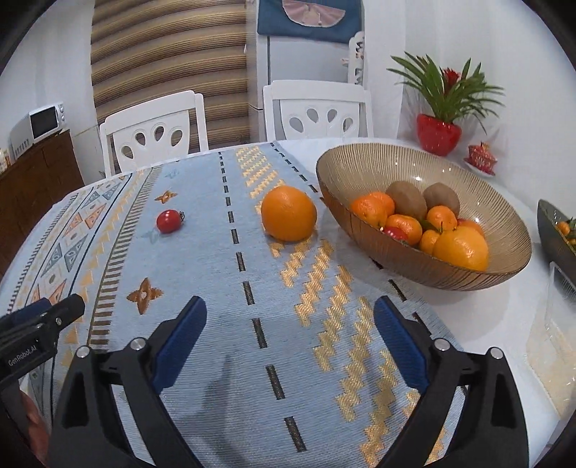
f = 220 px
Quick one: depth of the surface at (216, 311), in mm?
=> Approx. 170 mm.
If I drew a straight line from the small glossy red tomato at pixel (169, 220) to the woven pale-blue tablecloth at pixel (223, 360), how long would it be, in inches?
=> Approx. 7.0 in.
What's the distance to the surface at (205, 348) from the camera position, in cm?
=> Approx. 14.3 cm.
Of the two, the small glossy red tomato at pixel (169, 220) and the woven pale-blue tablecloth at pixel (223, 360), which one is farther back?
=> The small glossy red tomato.
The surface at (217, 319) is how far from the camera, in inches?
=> Approx. 6.5 in.
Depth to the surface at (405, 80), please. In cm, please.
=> Approx. 50.2 cm.
